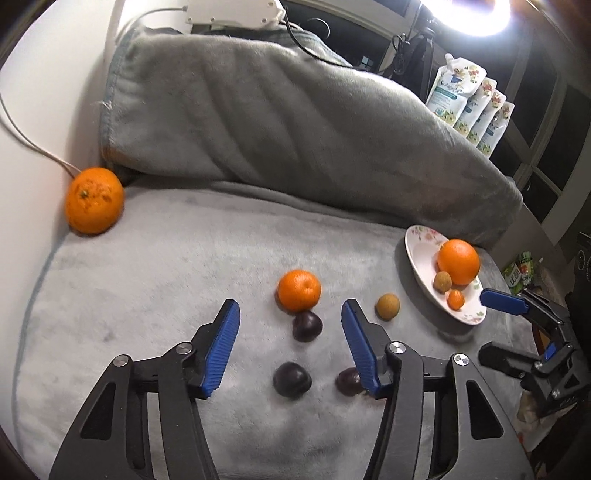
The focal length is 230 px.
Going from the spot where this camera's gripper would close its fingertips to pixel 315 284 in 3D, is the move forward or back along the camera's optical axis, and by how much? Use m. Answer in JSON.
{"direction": "forward", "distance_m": 0.059}

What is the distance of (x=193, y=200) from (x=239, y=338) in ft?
0.568

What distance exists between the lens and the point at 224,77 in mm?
182

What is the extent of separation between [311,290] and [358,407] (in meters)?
0.109

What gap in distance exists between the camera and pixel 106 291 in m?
0.144

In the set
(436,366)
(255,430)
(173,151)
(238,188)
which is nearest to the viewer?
(436,366)

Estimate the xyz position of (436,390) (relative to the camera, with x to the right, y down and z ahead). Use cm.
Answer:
(5.6, 5.6, 6.1)

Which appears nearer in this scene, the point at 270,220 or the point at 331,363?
the point at 331,363

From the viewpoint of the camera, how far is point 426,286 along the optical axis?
220 millimetres

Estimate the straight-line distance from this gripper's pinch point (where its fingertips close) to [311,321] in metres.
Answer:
0.054

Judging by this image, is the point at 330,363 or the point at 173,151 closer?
the point at 330,363

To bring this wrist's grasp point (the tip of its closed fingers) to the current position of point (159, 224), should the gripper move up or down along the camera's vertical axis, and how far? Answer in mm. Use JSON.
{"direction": "up", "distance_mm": 57}

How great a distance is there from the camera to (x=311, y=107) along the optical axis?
0.692 feet

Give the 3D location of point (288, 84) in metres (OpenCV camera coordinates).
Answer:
(-0.003, -0.167, 0.193)

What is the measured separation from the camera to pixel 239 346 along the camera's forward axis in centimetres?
15.8

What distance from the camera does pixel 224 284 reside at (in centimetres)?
19.2

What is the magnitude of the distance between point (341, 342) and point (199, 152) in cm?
25.6

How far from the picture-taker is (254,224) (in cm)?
25.6

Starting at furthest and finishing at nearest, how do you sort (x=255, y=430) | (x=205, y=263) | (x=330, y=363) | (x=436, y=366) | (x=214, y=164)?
(x=214, y=164), (x=205, y=263), (x=330, y=363), (x=255, y=430), (x=436, y=366)

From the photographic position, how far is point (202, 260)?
201mm

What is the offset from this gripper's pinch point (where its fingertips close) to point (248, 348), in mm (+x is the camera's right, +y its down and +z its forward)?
(-33, 44, 29)

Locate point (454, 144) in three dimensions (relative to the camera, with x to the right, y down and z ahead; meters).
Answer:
(0.242, -0.150, 0.246)

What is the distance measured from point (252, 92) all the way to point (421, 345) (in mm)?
326

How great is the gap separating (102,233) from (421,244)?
0.424 m

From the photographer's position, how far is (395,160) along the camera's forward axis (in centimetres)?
25.7

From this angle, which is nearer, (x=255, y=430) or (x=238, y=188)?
(x=255, y=430)

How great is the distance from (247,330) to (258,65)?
25.3 cm
